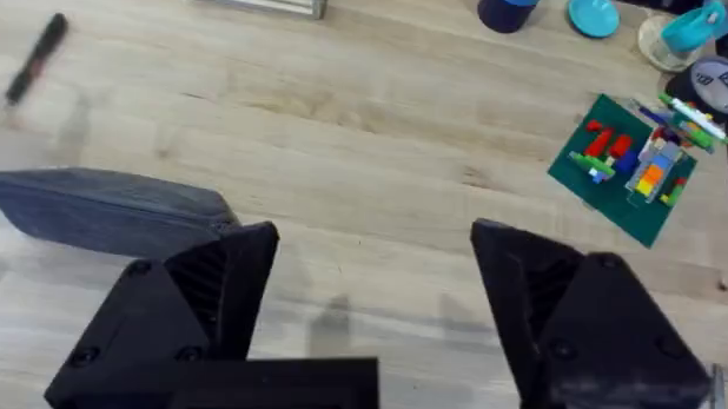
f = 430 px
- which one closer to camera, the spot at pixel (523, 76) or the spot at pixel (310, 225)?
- Of the spot at pixel (523, 76) and the spot at pixel (310, 225), nearest the camera position is the spot at pixel (310, 225).
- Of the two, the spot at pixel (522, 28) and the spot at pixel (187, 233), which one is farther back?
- In this photo, of the spot at pixel (522, 28) and the spot at pixel (187, 233), the more distant one is the spot at pixel (522, 28).
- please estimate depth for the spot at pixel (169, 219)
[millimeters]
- Along the camera's viewing axis, the spot at pixel (169, 219) is 410 mm out.
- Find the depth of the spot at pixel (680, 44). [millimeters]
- The spot at pixel (680, 44) is at a depth of 586 mm.
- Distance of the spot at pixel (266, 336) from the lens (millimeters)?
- In camera coordinates, the spot at pixel (266, 336) has a depth of 469 mm.
